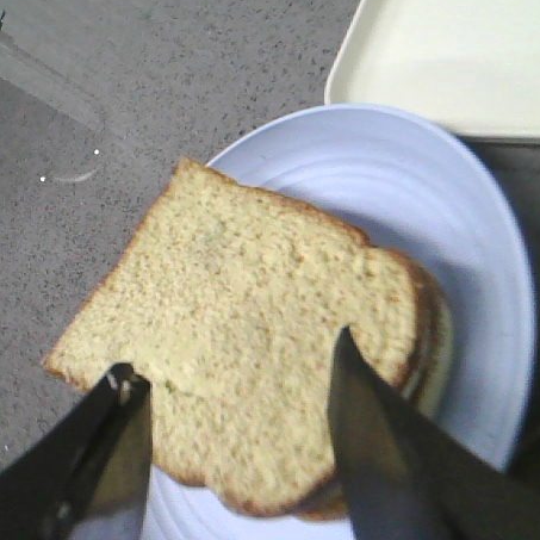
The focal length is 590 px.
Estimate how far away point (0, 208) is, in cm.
54.4
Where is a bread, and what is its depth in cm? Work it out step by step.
Location: (225, 300)
Edges: (165, 470), (337, 218)
Size in pixels = √((337 − 165)² + (470 − 218)²) = 305 px
Real size ≈ 10.7 cm
Depth = focal length × real size ÷ size in pixels = 590 × 10.7 ÷ 305 = 20.7 cm
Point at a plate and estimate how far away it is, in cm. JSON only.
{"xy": [379, 167], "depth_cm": 23.9}
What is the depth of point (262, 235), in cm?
22.1
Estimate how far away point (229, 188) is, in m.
0.241
